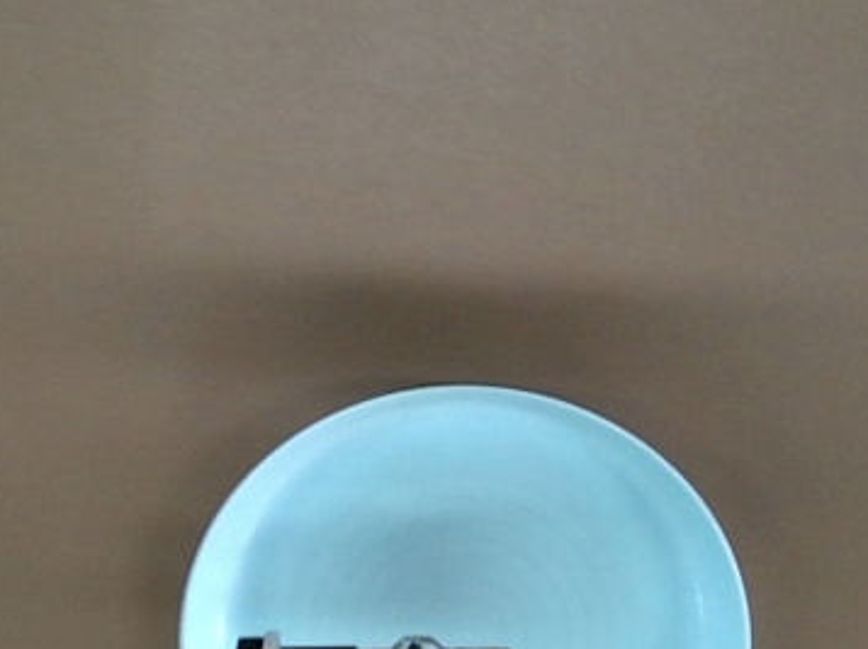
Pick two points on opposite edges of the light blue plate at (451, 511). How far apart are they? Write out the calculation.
True size ≈ 17.3 cm
Edge pixels: (225, 503), (747, 648)
Size in pixels = √((747 − 225)² + (648 − 503)²) = 542 px
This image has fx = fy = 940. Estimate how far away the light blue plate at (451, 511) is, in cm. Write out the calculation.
Distance = focal length × true size ÷ size in pixels = 940 × 17.3 ÷ 542 = 30.0 cm
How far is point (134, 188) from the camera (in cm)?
29.4
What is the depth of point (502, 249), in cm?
29.2
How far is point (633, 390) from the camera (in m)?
0.300
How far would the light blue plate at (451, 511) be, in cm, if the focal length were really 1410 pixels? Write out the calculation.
Distance = focal length × true size ÷ size in pixels = 1410 × 17.3 ÷ 542 = 45.0 cm
